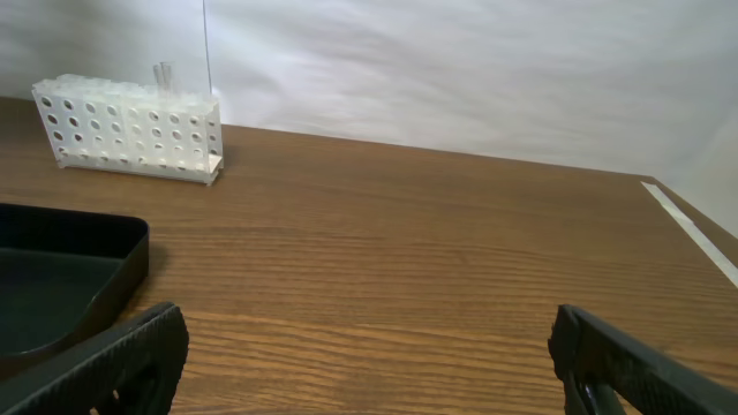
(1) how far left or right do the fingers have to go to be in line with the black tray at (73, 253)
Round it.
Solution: 0.26 m to the left
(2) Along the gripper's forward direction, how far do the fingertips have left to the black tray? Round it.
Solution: 0.19 m
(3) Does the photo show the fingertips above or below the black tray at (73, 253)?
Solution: below
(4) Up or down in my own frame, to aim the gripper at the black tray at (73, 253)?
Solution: down
